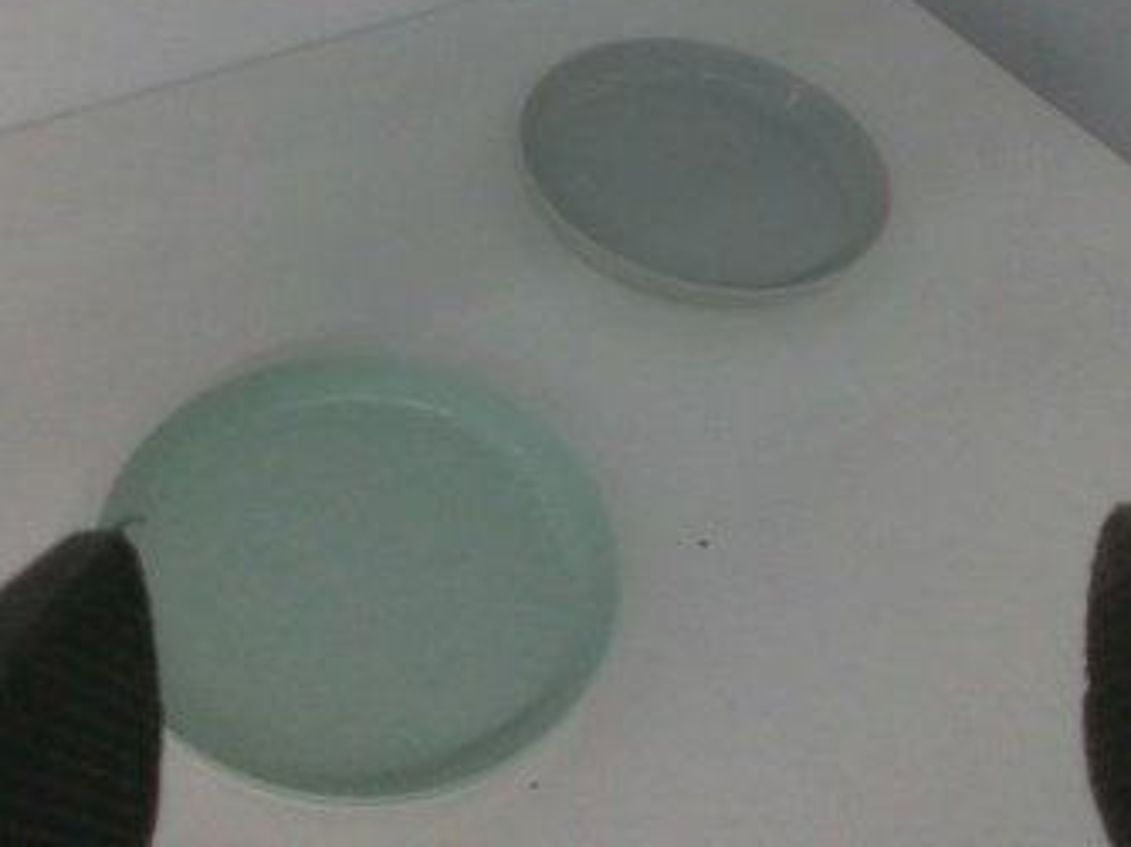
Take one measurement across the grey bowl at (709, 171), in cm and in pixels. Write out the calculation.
Real span ≈ 17.7 cm
Edges: (522, 128), (884, 218)
Apparent span = √((884 - 522)² + (218 - 128)²) = 373 px
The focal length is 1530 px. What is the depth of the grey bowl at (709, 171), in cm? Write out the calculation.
Depth = focal length · real span / apparent span = 1530 · 17.7 / 373 = 72.6 cm
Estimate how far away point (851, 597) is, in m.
0.585
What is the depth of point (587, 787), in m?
0.517
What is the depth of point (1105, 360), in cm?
69.7
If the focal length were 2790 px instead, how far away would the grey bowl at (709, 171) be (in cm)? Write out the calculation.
Depth = focal length · real span / apparent span = 2790 · 17.7 / 373 = 132.4 cm
